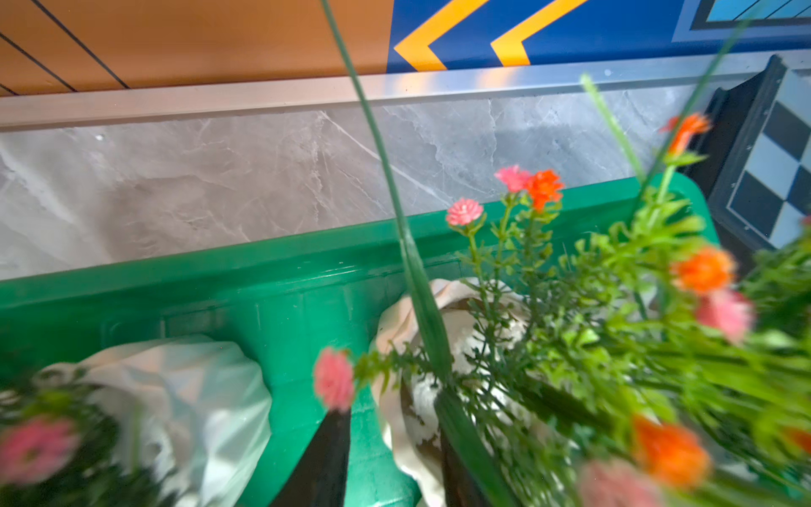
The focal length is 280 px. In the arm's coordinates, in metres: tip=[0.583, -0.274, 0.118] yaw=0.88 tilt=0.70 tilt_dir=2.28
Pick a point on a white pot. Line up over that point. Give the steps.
White pot: pixel (187, 384)
Spot straight below the gripper: (377, 365)
Offset right in the image ~ -0.081 m
Offset up in the image ~ 0.004 m
Image right, in the arm's axes = (cos(yaw), sin(yaw)) = (cos(0.88), sin(0.88)) = (0.637, 0.771)
Image up, in the arm's axes = (-sin(yaw), cos(yaw)) = (-0.771, 0.637)
Move = offset right * image right + offset up * image up = -0.081 * (0.637, 0.771) + 0.004 * (-0.771, 0.637) = (-0.055, -0.060) m
New position = tip + move = (0.583, -0.274) + (-0.055, -0.060) = (0.528, -0.334) m
Length of the move = sqrt((-0.055)**2 + (-0.060)**2) = 0.081 m
Already lined up (within 0.02 m)? 0.081 >= 0.02, so no
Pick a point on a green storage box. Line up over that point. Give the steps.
Green storage box: pixel (294, 294)
Spot straight below the gripper: (377, 365)
Offset right in the image ~ -0.055 m
Offset up in the image ~ 0.041 m
Image right, in the arm's axes = (cos(yaw), sin(yaw)) = (cos(0.88), sin(0.88)) = (0.637, 0.771)
Image up, in the arm's axes = (-sin(yaw), cos(yaw)) = (-0.771, 0.637)
Move = offset right * image right + offset up * image up = -0.055 * (0.637, 0.771) + 0.041 * (-0.771, 0.637) = (-0.067, -0.016) m
New position = tip + move = (0.583, -0.274) + (-0.067, -0.016) = (0.516, -0.290) m
Length of the move = sqrt((-0.067)**2 + (-0.016)**2) = 0.069 m
Already lined up (within 0.02 m)? 0.069 >= 0.02, so no
